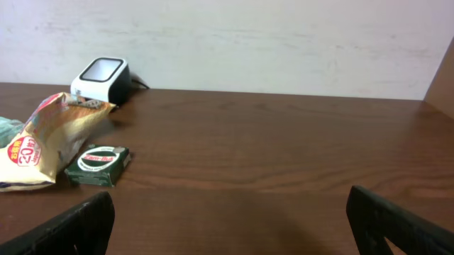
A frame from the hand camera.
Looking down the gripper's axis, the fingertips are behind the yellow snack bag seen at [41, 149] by 17.1cm.
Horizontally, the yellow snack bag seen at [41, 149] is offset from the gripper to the left.
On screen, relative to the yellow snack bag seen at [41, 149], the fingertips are lower.
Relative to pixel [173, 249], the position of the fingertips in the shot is higher.
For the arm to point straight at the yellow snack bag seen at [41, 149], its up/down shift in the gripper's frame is 7.2cm down.
